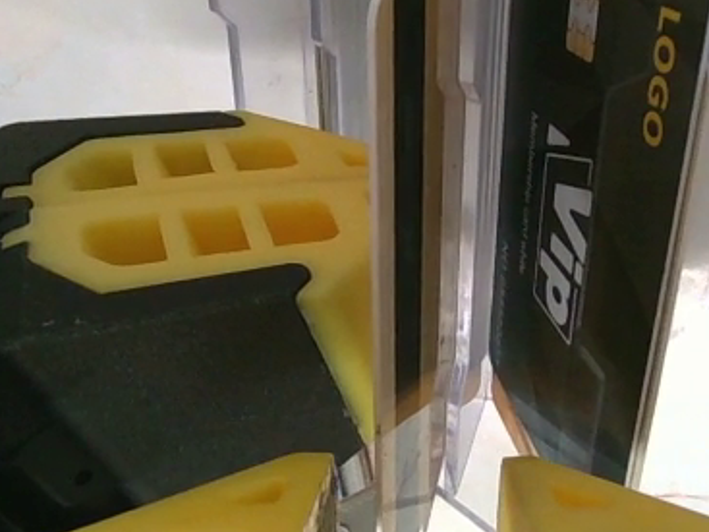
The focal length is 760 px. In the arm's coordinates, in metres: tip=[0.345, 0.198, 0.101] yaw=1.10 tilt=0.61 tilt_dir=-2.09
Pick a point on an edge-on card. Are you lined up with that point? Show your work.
Edge-on card: pixel (408, 254)
Going straight down, the gripper lands at: (544, 355)
Offset right in the image ≈ -0.015 m
Offset up in the image ≈ 0.020 m
Image right, in the arm's axes = (cos(yaw), sin(yaw)) = (cos(1.10), sin(1.10)) = (0.454, 0.891)
Image up, in the arm's axes = (-sin(yaw), cos(yaw)) = (-0.891, 0.454)
Move = offset right × image right + offset up × image up = -0.015 × (0.454, 0.891) + 0.020 × (-0.891, 0.454) = (-0.025, -0.004) m
New position = tip + move = (0.345, 0.198) + (-0.025, -0.004) = (0.320, 0.194) m
Length of the move = √((-0.025)² + (-0.004)²) = 0.025 m
Lined up (within 0.02 m)? 0.025 ≥ 0.02, so no
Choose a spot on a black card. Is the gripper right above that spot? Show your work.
Black card: pixel (597, 198)
Going straight down, the gripper lands at: (544, 355)
Offset right in the image ≈ 0.007 m
Offset up in the image ≈ 0.030 m
Image right, in the arm's axes = (cos(yaw), sin(yaw)) = (cos(1.10), sin(1.10)) = (0.454, 0.891)
Image up, in the arm's axes = (-sin(yaw), cos(yaw)) = (-0.891, 0.454)
Move = offset right × image right + offset up × image up = 0.007 × (0.454, 0.891) + 0.030 × (-0.891, 0.454) = (-0.024, 0.020) m
New position = tip + move = (0.345, 0.198) + (-0.024, 0.020) = (0.321, 0.218) m
Length of the move = √((-0.024)² + 0.020²) = 0.031 m
Lined up (within 0.02 m)? 0.031 ≥ 0.02, so no
